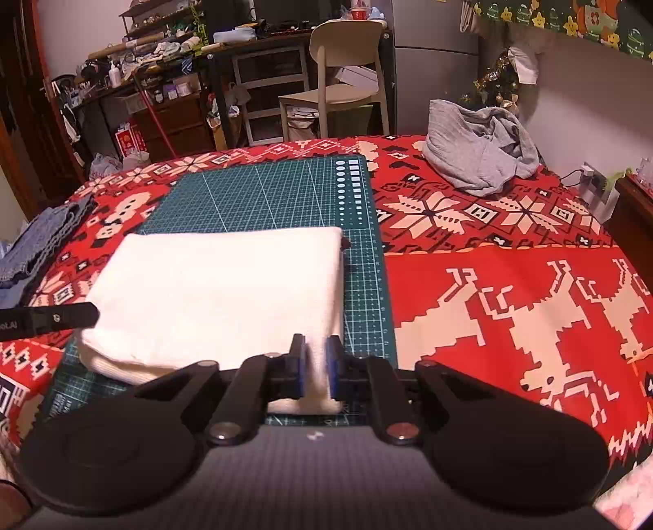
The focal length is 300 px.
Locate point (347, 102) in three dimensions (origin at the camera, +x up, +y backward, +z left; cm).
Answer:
(65.1, -104.9, -13.0)

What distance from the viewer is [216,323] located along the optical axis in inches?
7.02

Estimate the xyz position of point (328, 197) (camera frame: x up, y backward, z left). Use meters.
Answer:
(0.084, -0.346, -0.017)

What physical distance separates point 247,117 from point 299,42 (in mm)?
601

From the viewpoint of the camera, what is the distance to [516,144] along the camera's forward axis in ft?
1.172

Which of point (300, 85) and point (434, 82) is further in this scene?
point (300, 85)

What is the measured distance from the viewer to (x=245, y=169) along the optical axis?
43.9 centimetres

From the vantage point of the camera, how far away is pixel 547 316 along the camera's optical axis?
18.7cm

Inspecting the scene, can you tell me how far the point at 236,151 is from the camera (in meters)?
0.514

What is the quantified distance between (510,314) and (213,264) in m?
0.229

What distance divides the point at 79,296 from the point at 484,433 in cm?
37.8

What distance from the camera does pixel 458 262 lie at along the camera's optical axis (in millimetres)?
246

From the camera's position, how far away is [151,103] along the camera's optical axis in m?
1.481

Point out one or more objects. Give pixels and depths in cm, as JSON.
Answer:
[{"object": "chair", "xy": [339, 61], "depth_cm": 91.5}, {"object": "folded cream-white garment", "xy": [220, 285], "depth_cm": 19.8}, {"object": "crumpled grey garment", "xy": [478, 159], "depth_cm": 34.3}, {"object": "green cutting mat", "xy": [265, 192], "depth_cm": 37.6}, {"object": "red patterned tablecloth", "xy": [510, 285], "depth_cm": 21.7}]

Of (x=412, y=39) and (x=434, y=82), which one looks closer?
(x=412, y=39)

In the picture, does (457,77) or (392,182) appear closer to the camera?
(392,182)

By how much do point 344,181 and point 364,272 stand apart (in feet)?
0.548

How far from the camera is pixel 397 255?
0.867 ft
